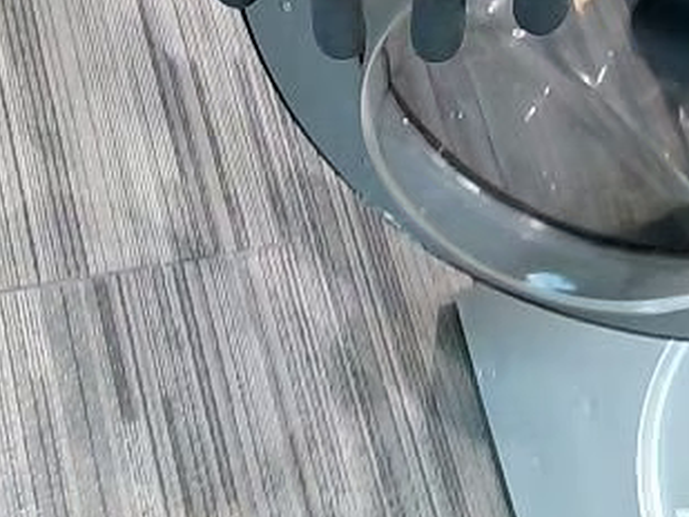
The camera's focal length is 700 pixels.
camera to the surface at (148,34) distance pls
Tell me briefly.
Around 713mm.
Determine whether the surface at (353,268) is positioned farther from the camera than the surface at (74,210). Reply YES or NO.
YES.
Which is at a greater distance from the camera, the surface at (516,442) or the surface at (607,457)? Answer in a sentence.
The more distant is the surface at (516,442).
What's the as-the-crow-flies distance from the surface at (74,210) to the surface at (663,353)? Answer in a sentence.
It comes to 509mm.
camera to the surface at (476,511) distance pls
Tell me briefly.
Looks like 731mm.
